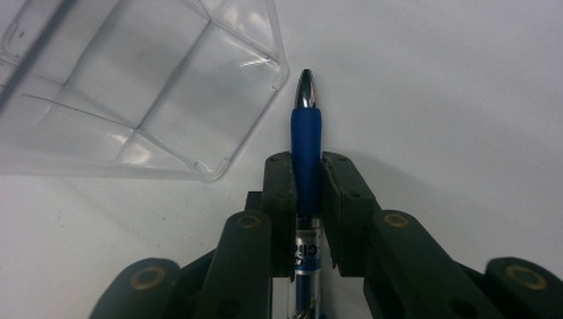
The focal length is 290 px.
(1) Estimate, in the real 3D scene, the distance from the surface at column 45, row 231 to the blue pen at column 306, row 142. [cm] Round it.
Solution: 12 centimetres
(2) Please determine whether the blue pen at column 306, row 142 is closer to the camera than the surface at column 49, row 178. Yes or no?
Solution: Yes
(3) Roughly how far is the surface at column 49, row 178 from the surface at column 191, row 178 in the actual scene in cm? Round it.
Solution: 7 centimetres
